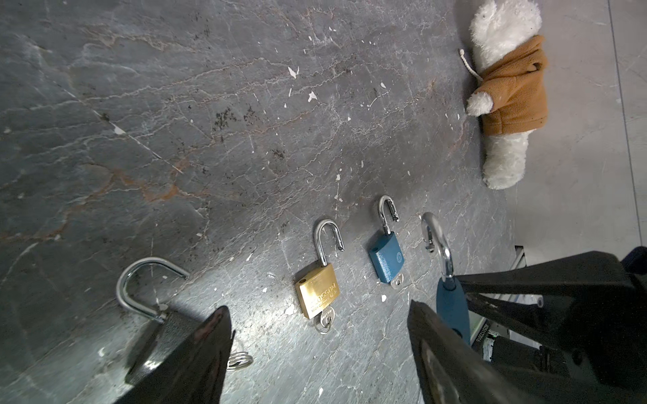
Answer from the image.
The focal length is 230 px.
If this picture were rotated 90 degrees clockwise, which of the grey padlock at <176, 326> or the silver shackle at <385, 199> would be further left?
=> The grey padlock
For someone facing the camera, would it be right to tell them the grey padlock at <176, 326> is on their right compared to the blue padlock at <387, 257>?
=> Yes
As the camera sees it, on which side, left or right, is the blue padlock at <387, 257> free to be touched without a sideways swipe also catching the grey padlock at <176, 326>?
=> Right
Suppose we store range-from-camera for the grey padlock at <176, 326> and the blue padlock at <387, 257>. Which gets the maximum of the two ranges, the blue padlock at <387, 257> or the grey padlock at <176, 326>?
=> The blue padlock
Is the gripper's right side, from the camera's view, the side facing the silver shackle?
=> Yes
If a photographer sorted just the blue padlock at <387, 257> and the grey padlock at <176, 326> into near and far layers, would the grey padlock at <176, 326> go in the foreground or the background?
=> The foreground
